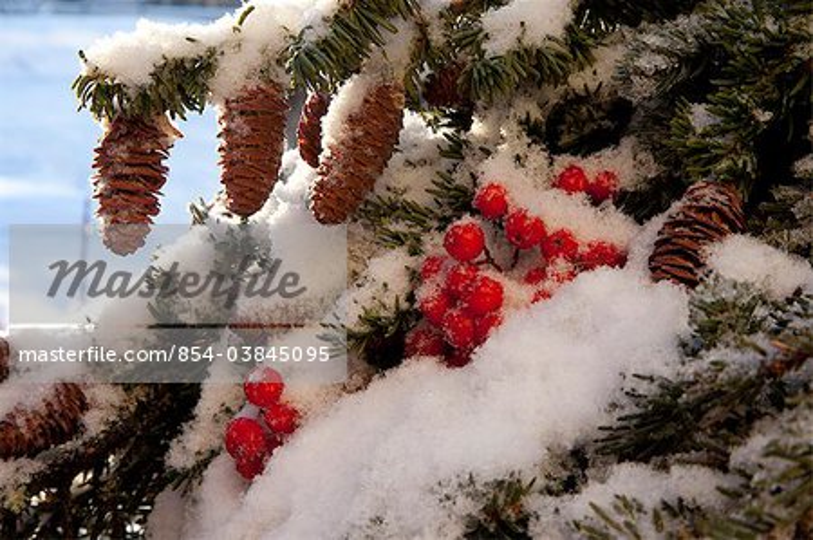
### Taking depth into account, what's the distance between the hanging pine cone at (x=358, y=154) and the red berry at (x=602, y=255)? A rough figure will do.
11 cm

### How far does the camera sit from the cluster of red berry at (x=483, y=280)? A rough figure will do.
54 cm

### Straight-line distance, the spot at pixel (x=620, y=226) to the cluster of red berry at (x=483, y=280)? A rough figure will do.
6 cm

